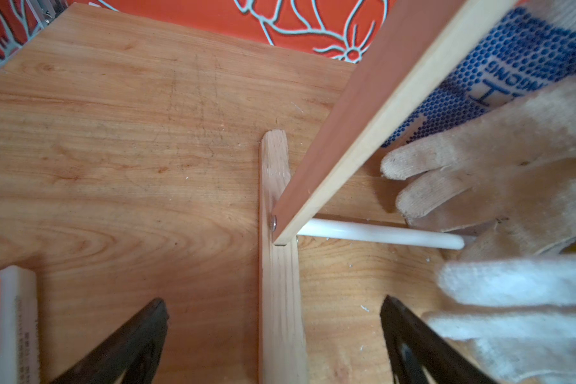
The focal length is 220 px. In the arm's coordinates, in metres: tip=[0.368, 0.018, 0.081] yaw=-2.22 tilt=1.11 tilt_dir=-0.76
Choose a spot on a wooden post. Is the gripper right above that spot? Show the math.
Wooden post: at (429, 34)
Spot straight below the gripper: (251, 324)
Gap right in the picture: about 0.023 m
Gap up in the picture: about 0.048 m
Picture right, in the arm's axes = (cos(yaw), sin(yaw)) = (cos(-2.22), sin(-2.22)) = (-0.605, -0.797)
Picture up, in the arm's axes = (-sin(yaw), cos(yaw)) = (0.797, -0.605)
Move = gap right * picture right + gap up * picture up = 0.023 * (-0.605, -0.797) + 0.048 * (0.797, -0.605) = (0.024, -0.047) m
Target = tip + move = (0.368, 0.018) + (0.024, -0.047) = (0.392, -0.029) m
Length of the move = sqrt(0.024^2 + (-0.047)^2) = 0.053 m
Lined up (within 0.02 m)? 0.053 >= 0.02, so no
